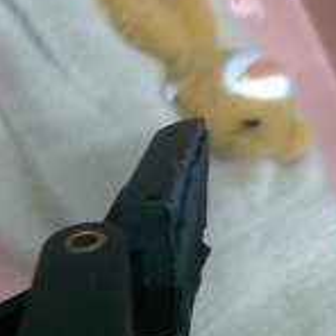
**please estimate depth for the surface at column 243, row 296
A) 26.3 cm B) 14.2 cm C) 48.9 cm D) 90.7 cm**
B) 14.2 cm

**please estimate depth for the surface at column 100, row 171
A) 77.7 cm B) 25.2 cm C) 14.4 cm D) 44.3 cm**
C) 14.4 cm

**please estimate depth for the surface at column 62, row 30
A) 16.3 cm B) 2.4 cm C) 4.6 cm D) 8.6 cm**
A) 16.3 cm

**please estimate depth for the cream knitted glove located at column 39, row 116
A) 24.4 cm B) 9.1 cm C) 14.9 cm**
C) 14.9 cm

